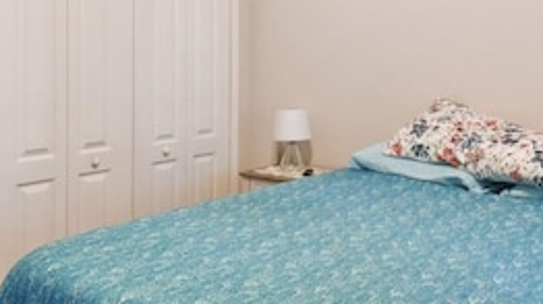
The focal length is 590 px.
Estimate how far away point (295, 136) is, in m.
3.244
